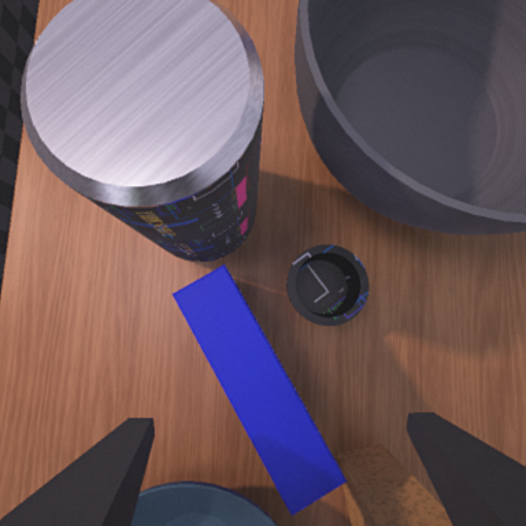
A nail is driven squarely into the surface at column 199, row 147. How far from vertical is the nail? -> 0°.
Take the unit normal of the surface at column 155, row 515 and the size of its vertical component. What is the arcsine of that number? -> 53°.
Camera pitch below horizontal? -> 83°.
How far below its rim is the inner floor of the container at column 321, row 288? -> 19 mm.
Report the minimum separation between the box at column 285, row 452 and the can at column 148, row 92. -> 13 mm.
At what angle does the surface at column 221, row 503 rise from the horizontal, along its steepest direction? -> 40°.
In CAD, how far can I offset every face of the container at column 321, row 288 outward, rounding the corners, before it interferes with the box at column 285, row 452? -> 21 mm.
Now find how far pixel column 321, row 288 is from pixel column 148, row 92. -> 145 mm.
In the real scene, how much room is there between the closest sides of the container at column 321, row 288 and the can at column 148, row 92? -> 30 mm.
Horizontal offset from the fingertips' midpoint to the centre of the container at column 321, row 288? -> 57 mm.
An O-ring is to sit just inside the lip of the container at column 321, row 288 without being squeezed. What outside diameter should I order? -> 35 mm.
